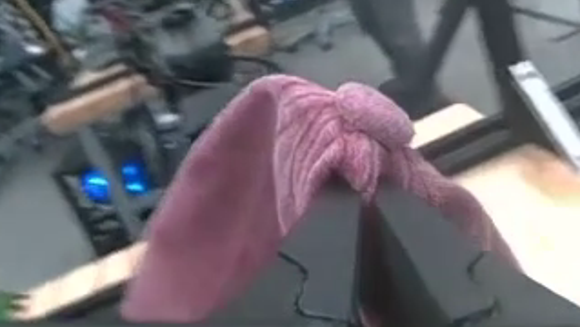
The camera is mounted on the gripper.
- Of the spot at <308, 100> and the spot at <439, 46>, which lies nearer to the camera?
A: the spot at <439, 46>
B: the spot at <308, 100>
- B
- Can you tell how far the spot at <491, 286> is from the camera?
A: 66 millimeters
B: 137 millimeters
C: 196 millimeters
D: 95 millimeters
- A
- Under 5000 millimeters from the camera, the spot at <106, 131>?
A: No
B: Yes
- B
- what's the gap in depth from the spot at <528, 251> to the spot at <10, 208>
A: 3320 millimeters
B: 2053 millimeters
- A
- Straight-line distance, the spot at <10, 208> to the spot at <439, 46>?
A: 15049 millimeters
B: 1917 millimeters
C: 3809 millimeters
D: 7572 millimeters
- C
- What's the distance from my viewpoint to the spot at <11, 264>?
A: 446 millimeters
B: 3136 millimeters
C: 855 millimeters
D: 1637 millimeters
- B
